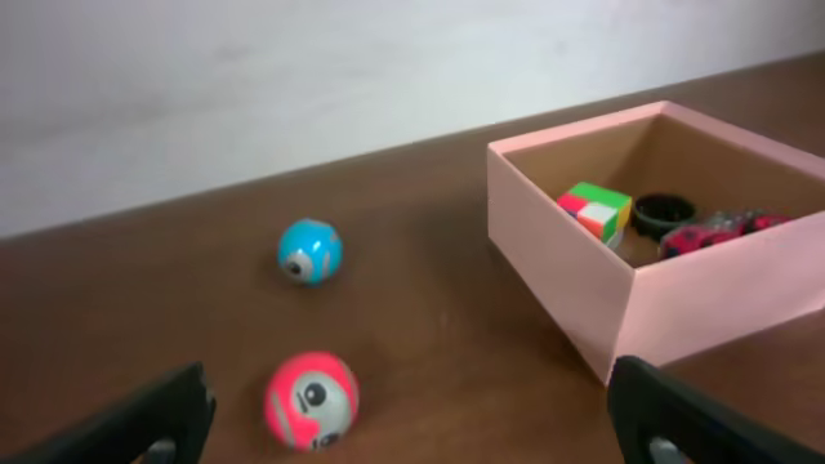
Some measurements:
Which way is the blue ball from the fingertips, left or right, and how far, in mm? Roughly is fine.
=> Lining my fingers up with the blue ball takes a sideways move of 92 millimeters left.
Which way is the cube at [597, 205] from the fingertips, left or right, and how far, in mm? Roughly is fine.
=> Lining my fingers up with the cube at [597, 205] takes a sideways move of 160 millimeters right.
Compute the distance along the gripper's forward axis from the finger tips to the blue ball. Measure in mm. Roughly is fine.
=> The axial distance from the jaws to the blue ball is 257 millimeters.
How far back from the lens is the cube at [597, 205], in mm? Roughly is fine.
=> The z-distance from the camera to the cube at [597, 205] is 364 millimeters.
